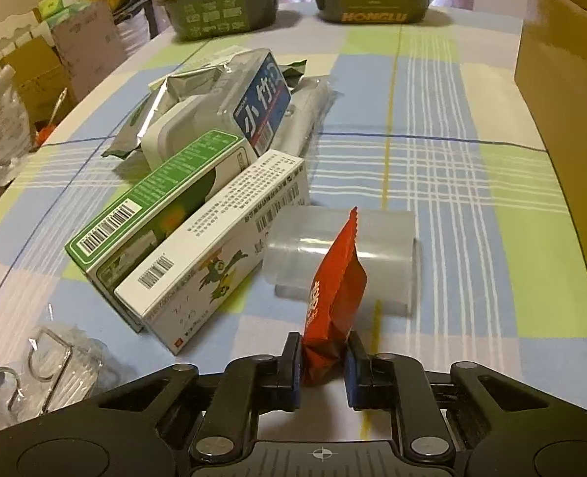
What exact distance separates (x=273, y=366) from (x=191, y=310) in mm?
93

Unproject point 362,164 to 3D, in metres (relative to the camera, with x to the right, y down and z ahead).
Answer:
(0.050, -0.054, 0.263)

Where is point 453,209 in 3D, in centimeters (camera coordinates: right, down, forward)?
(10.4, -2.0, 22.3)

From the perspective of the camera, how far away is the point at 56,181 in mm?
319

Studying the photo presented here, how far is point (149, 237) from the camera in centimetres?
17.6

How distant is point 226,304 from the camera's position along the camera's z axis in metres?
0.198

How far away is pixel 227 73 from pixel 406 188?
152 mm

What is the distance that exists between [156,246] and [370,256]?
0.357 feet

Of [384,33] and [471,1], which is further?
[471,1]

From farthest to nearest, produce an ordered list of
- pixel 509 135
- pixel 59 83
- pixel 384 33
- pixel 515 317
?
pixel 59 83 > pixel 384 33 > pixel 509 135 > pixel 515 317

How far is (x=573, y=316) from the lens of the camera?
0.159 m

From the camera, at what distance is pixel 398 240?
0.595ft

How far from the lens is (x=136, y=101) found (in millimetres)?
401

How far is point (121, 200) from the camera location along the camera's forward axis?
18.2 centimetres

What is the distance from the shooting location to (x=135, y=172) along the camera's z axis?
0.299m

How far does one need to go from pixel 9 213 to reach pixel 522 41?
571mm

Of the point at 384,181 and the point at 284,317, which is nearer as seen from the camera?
the point at 284,317

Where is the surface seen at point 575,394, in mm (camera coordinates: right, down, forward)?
(140, 78, 131)

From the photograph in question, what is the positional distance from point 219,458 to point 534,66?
0.380 m

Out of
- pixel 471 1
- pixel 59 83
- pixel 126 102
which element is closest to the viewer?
pixel 126 102

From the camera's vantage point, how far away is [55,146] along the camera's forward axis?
370mm

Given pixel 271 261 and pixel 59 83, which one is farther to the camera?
pixel 59 83
